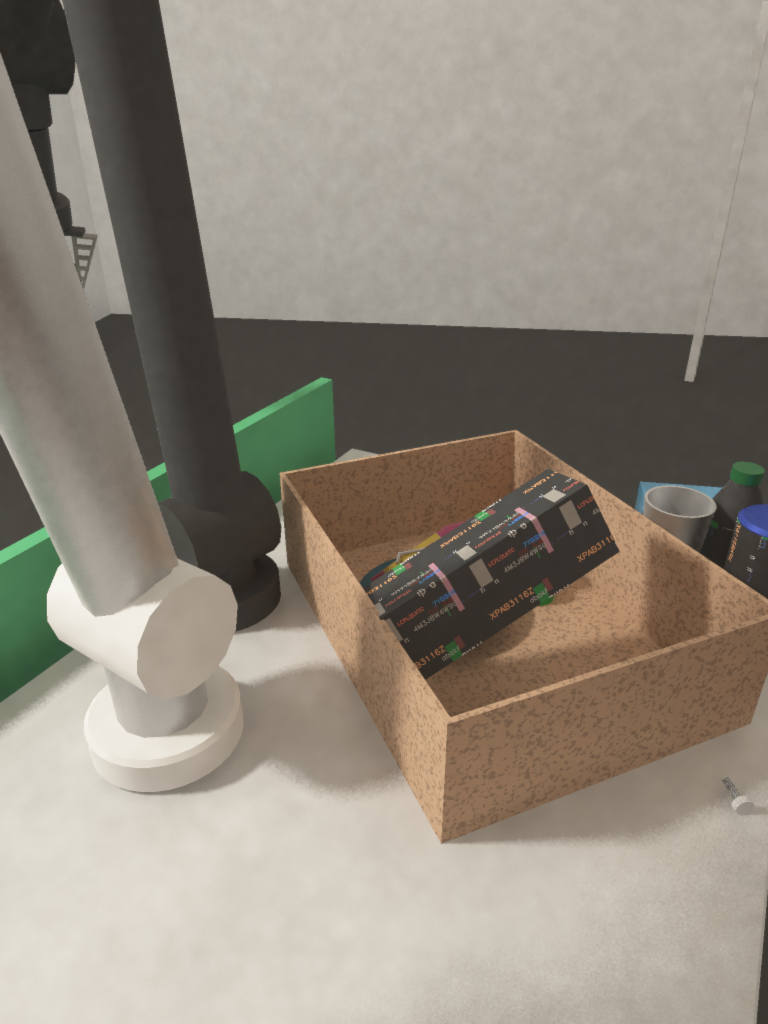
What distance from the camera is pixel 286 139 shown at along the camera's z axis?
381.9cm

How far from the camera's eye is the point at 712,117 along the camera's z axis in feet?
11.43

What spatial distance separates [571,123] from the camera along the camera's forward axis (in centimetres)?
358.4

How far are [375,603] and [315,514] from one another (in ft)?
0.84

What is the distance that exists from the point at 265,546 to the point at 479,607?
10.22 inches

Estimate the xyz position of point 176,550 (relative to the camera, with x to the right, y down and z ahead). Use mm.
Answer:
(-203, 38, 711)

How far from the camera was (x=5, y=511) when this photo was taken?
2.29m

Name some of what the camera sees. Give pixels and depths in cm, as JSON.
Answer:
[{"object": "bolt", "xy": [739, 800], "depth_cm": 54.6}]

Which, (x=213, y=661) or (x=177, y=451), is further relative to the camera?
(x=177, y=451)

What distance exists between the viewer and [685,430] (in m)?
2.82

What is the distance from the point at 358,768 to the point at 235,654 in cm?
18.8

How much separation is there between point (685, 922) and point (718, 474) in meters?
2.26

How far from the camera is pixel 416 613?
572 millimetres

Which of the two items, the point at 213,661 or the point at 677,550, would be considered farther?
the point at 677,550

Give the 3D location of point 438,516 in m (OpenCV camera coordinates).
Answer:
(0.068, 0.006, 0.902)

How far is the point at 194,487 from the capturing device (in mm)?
688

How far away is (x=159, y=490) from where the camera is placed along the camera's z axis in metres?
0.83
